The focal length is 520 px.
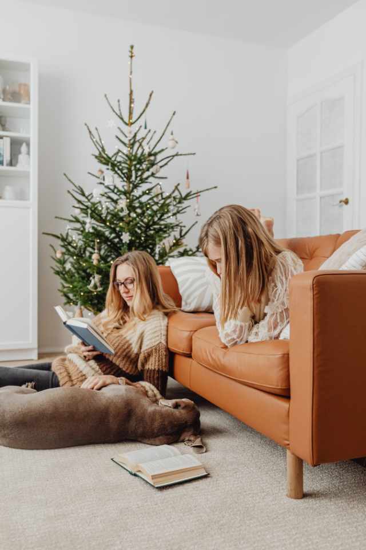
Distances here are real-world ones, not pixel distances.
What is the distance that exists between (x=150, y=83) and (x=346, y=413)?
11.6 ft

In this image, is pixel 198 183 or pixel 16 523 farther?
pixel 198 183

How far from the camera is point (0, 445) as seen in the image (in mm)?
1947

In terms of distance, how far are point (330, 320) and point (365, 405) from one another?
280mm

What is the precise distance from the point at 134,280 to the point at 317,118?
265 centimetres

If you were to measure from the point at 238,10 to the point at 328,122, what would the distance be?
44.0 inches

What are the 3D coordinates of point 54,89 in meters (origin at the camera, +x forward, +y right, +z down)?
(4.07, -1.00, -1.44)

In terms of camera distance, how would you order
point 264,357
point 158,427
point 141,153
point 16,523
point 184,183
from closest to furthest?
point 16,523 < point 264,357 < point 158,427 < point 141,153 < point 184,183

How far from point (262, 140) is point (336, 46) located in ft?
3.24

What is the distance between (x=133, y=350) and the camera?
2.34 meters

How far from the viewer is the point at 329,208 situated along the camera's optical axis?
4.22m

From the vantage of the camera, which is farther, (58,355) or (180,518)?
(58,355)

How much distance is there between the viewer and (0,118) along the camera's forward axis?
150 inches

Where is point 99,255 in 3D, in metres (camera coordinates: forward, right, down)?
(3.44, -0.55, -0.13)

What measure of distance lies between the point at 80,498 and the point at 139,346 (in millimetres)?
891

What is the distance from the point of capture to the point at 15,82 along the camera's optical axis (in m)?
3.85

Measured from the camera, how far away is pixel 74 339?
10.4ft

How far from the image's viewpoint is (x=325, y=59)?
4.24 metres

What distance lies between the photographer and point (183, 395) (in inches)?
110

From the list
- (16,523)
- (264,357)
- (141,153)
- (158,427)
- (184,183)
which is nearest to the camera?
(16,523)

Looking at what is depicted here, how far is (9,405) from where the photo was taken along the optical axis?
6.02 feet

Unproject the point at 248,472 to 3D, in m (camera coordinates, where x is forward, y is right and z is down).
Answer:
(1.74, 0.22, 0.66)

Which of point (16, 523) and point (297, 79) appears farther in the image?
point (297, 79)
